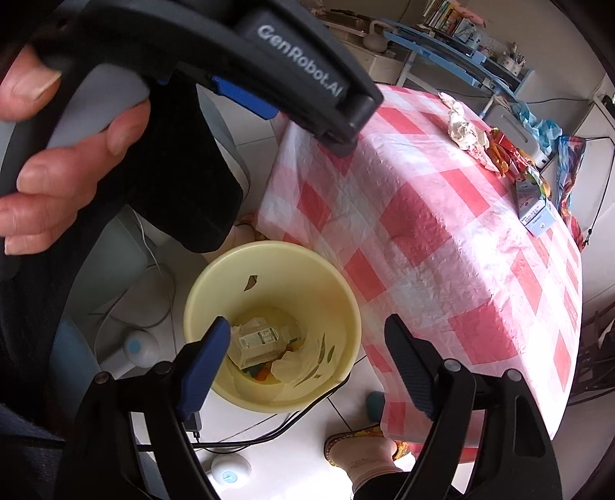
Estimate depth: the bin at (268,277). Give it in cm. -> Estimated at 39.0 centimeters.
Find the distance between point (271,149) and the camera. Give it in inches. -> The camera is 31.5 inches from point (271,149).
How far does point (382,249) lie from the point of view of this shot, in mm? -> It's roughly 229 millimeters from the lens.
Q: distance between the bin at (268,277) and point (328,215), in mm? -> Around 158 millimeters.
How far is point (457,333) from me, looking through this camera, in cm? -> I'd estimate 17.2 centimeters.
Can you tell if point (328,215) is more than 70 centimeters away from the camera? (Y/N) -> N
